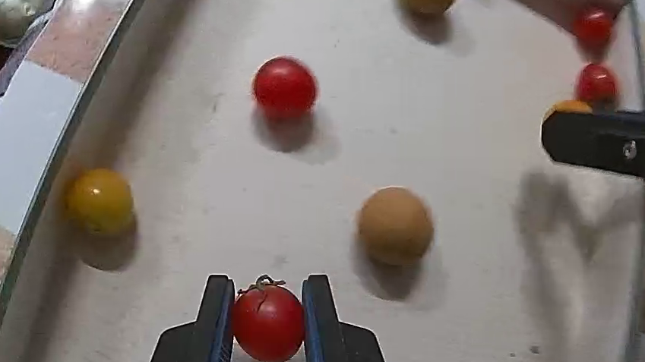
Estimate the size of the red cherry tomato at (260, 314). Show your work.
Physical size ~ 2.1 cm
Edge pixels: (239, 293), (296, 350)
Size in pixels = sqrt((296 - 239)**2 + (350 - 293)**2) = 81 px
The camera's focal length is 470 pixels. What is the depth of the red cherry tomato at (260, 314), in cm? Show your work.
Distance from the camera = focal length * physical size / size in pixels = 470 * 2.1 / 81 = 12.2 cm
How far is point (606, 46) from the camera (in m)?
0.194
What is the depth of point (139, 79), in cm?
16.7
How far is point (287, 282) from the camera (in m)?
0.152
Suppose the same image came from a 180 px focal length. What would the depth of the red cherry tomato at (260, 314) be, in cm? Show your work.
Distance from the camera = focal length * physical size / size in pixels = 180 * 2.1 / 81 = 4.7 cm
